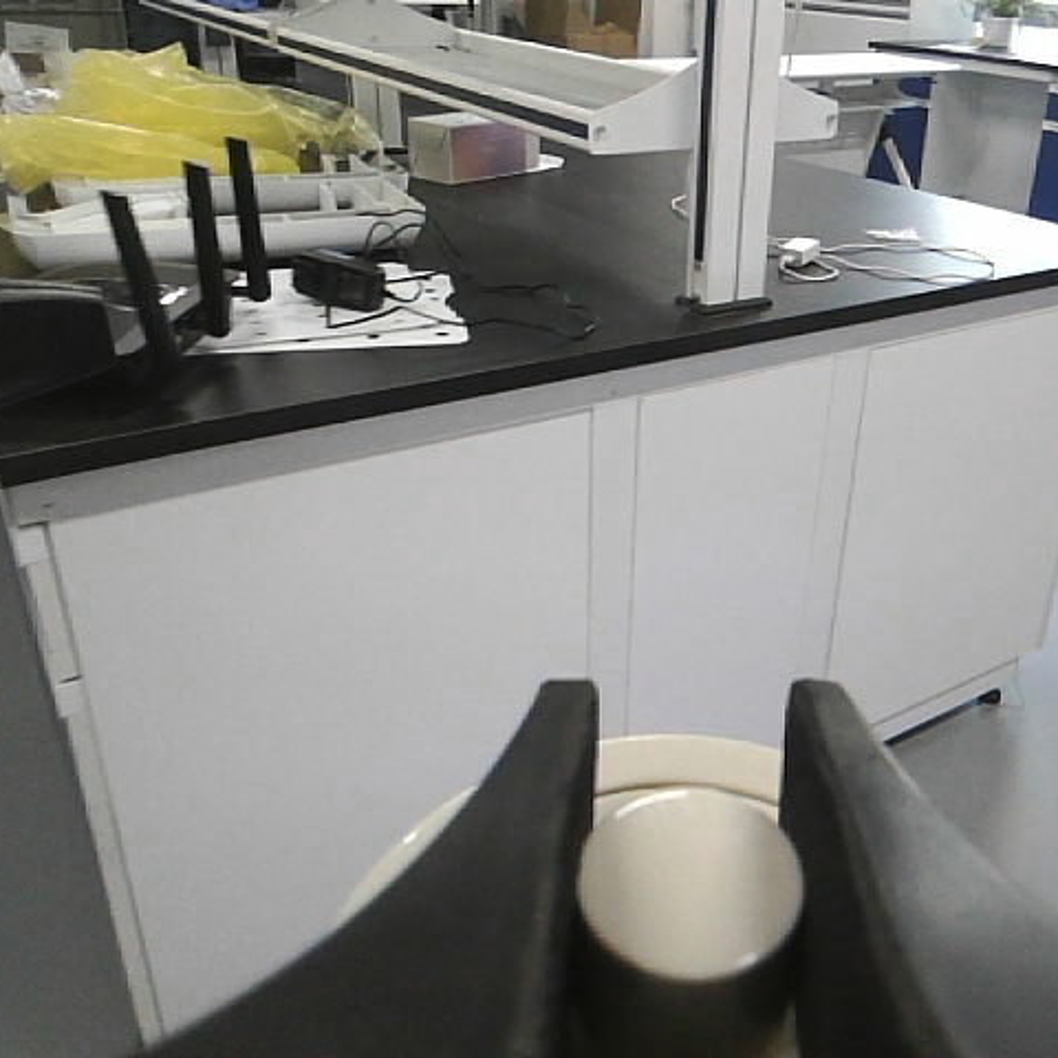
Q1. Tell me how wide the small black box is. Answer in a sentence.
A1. It's about 5.7 cm across.

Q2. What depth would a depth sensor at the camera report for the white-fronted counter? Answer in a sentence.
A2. Its depth is about 123.1 cm.

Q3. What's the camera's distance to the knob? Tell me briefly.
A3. Maybe 9.3 cm.

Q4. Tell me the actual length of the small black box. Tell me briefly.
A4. 10.1 cm end to end.

